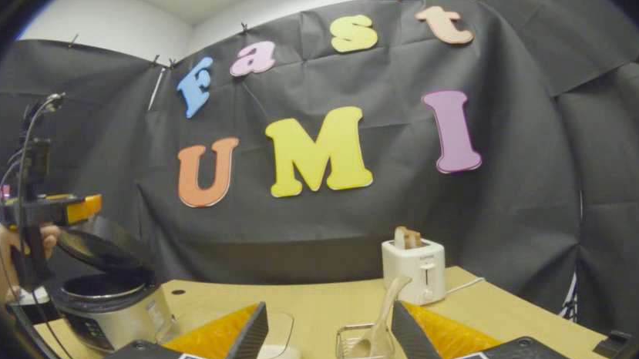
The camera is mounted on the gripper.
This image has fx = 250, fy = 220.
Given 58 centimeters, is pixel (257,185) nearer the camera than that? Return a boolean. False
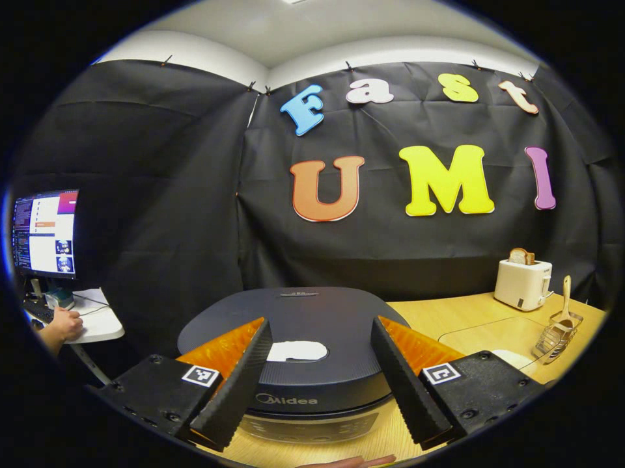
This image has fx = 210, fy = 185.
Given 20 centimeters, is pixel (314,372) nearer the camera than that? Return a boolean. True
